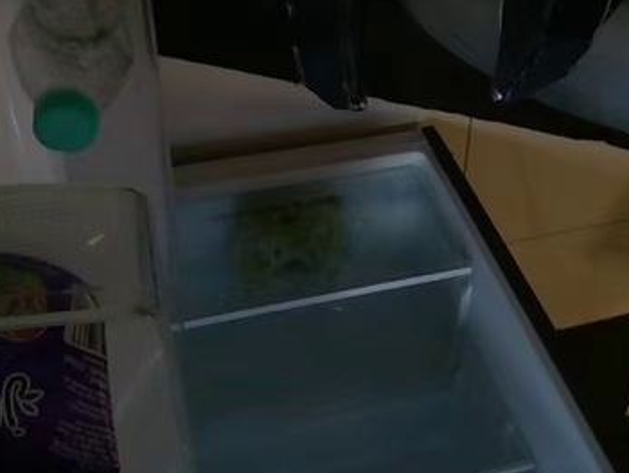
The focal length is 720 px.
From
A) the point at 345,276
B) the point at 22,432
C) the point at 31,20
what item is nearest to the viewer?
the point at 22,432

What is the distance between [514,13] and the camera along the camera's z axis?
0.089 metres

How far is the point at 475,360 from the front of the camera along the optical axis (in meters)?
0.906

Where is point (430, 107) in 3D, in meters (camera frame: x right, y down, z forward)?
(0.157, -0.176, 0.944)

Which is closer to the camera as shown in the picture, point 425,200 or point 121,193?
point 121,193

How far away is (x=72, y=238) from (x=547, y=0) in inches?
6.64

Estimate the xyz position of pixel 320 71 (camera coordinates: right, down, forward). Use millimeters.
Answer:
(1, -22, 93)

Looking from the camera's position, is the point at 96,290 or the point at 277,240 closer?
the point at 96,290

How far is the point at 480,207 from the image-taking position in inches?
35.34

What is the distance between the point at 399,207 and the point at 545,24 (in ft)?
2.938

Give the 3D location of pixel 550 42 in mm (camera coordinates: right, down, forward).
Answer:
(29, -24, 83)

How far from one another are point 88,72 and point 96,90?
0.012m

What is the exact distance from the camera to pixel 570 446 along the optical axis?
68.3cm

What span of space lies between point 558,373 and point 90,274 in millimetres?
597

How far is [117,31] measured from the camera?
452 mm

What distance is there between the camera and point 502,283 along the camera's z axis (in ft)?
2.610

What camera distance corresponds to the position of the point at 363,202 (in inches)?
38.36

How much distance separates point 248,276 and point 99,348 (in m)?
0.649

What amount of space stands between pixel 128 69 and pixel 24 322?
0.315 metres

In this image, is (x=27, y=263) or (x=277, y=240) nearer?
(x=27, y=263)

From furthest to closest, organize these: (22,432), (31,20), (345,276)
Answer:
(345,276) > (31,20) > (22,432)

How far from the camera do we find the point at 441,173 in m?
0.951

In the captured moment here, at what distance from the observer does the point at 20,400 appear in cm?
19.5
